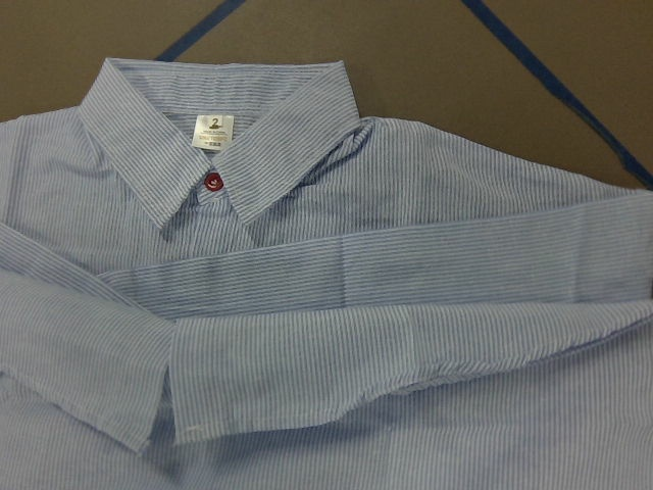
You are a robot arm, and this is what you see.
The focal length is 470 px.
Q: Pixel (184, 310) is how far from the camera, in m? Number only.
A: 0.295
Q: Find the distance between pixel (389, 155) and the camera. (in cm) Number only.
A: 30.0
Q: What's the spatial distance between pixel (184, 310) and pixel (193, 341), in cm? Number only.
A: 4.9
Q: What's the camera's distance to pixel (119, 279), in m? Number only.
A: 0.300
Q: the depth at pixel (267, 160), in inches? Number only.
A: 11.6
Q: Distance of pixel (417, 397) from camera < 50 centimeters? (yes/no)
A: Yes.
